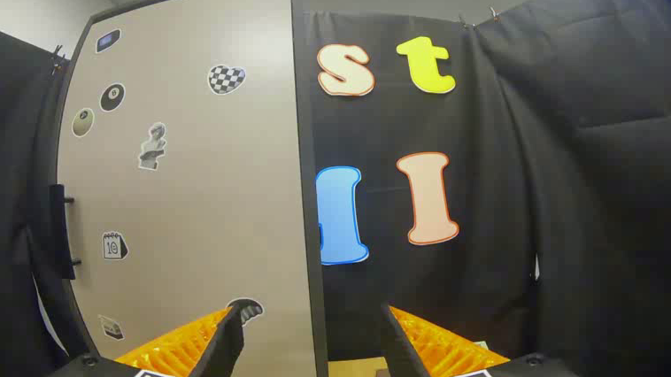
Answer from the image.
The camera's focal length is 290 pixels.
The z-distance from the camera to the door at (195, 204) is 294 mm.
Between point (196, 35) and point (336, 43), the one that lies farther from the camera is point (336, 43).
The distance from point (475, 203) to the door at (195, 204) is 800 mm.
